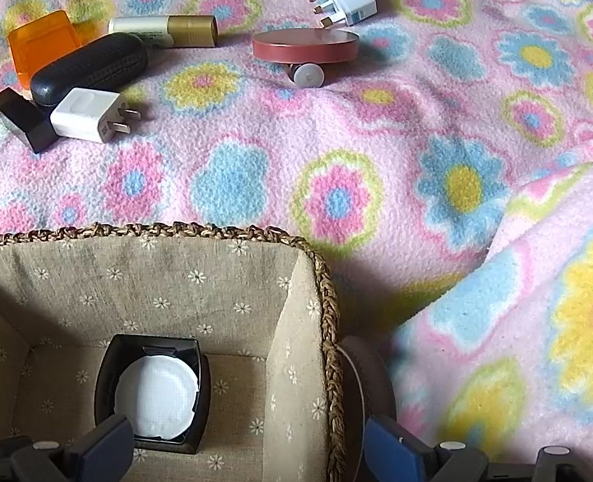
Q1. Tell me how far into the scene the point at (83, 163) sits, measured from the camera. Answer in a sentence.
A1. Measured from the camera, the point at (83, 163) is 26.6 cm away.

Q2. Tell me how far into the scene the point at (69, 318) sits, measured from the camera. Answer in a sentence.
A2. Measured from the camera, the point at (69, 318) is 26.6 cm away.

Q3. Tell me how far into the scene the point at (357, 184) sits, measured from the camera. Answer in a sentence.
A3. Measured from the camera, the point at (357, 184) is 25.1 cm away.

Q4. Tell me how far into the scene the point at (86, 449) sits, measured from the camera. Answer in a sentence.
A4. Measured from the camera, the point at (86, 449) is 9.2 cm away.

